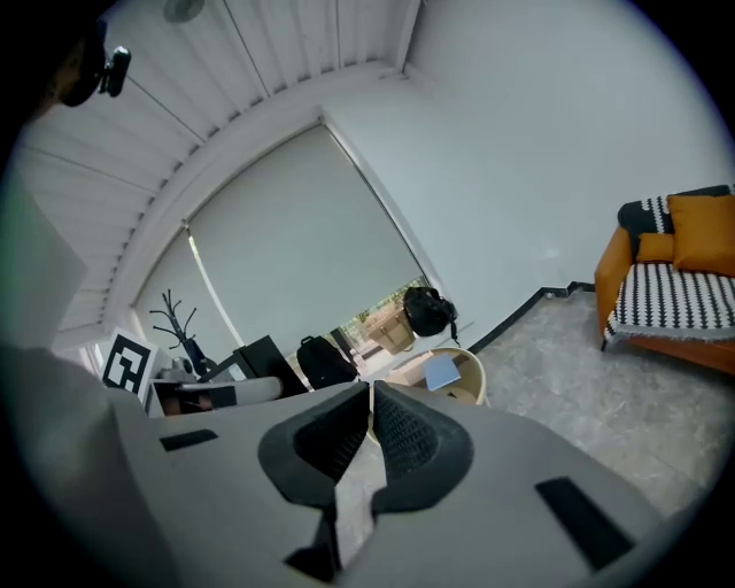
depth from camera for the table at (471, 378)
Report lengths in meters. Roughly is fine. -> 0.6 m
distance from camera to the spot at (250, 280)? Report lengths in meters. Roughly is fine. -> 1.4 m
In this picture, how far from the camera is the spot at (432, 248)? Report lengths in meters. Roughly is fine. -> 1.3 m
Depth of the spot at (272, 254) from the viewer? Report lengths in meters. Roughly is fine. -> 1.4 m
